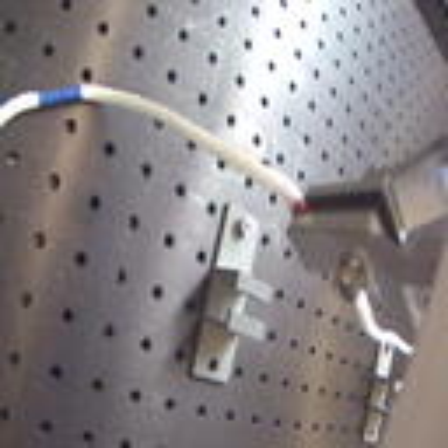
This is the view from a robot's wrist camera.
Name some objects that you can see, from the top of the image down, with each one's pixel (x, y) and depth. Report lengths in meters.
- metal bracket: [225, 320]; 0.215 m
- metal bracket: [379, 407]; 0.357 m

